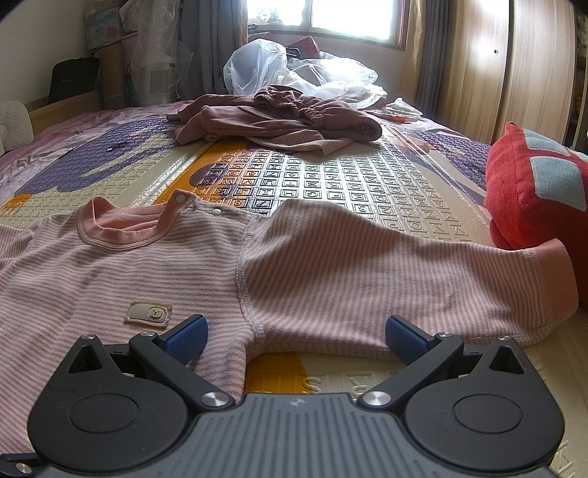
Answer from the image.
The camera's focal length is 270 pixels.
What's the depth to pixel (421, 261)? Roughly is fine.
approx. 20 centimetres
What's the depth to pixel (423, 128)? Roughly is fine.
approx. 87 centimetres
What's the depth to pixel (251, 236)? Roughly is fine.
approx. 22 centimetres
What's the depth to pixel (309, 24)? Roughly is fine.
approx. 150 centimetres
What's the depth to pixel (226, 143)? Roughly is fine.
approx. 44 centimetres
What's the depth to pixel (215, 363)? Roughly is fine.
approx. 13 centimetres
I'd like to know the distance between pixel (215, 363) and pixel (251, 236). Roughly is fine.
approx. 11 centimetres
